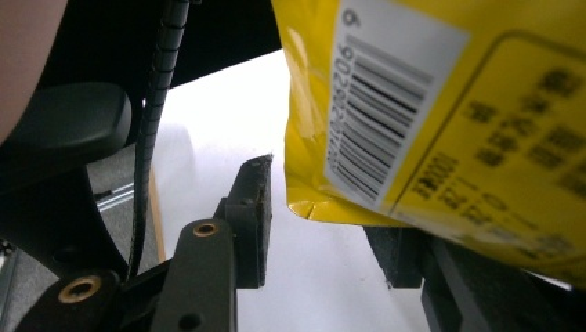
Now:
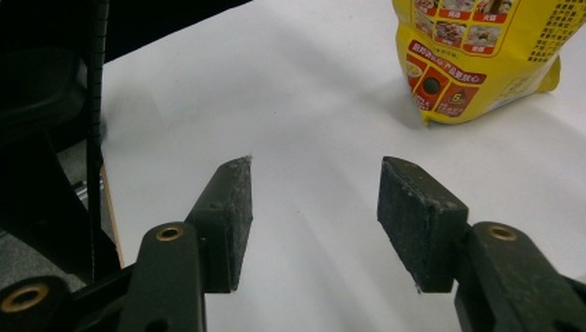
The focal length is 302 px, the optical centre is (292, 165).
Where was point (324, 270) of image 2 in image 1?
out of view
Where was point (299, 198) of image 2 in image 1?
[365, 264]
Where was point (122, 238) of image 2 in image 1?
hidden
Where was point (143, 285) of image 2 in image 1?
on the gripper
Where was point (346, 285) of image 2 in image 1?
out of view
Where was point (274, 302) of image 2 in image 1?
out of view
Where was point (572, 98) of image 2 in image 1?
out of view
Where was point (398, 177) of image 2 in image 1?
on the gripper
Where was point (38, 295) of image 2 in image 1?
on the gripper
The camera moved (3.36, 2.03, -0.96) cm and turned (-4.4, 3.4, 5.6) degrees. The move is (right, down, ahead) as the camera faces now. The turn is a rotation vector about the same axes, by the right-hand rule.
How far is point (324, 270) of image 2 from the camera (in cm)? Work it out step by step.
Match in image 1: out of view, so can't triangulate
Depth by eye ≈ 16.7 cm
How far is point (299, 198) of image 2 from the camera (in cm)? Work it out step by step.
Match in image 1: (365, 264)
Lens distortion: small
Corrected for the turn = (365, 264) rotated by (4.4, -3.4, -5.6) degrees = (353, 231)
Parallax in x = 353 - 299 = 54 px
Pixels from centre = 353 - 292 = 61 px
Depth = (focal length · move right - pixels from centre · move ahead) / parallax = (302 · 3.36 - 61 · (-0.96)) / 54 = (1014.72 - (-58.56)) / 54 = 1073.28 / 54 = 19.9 cm
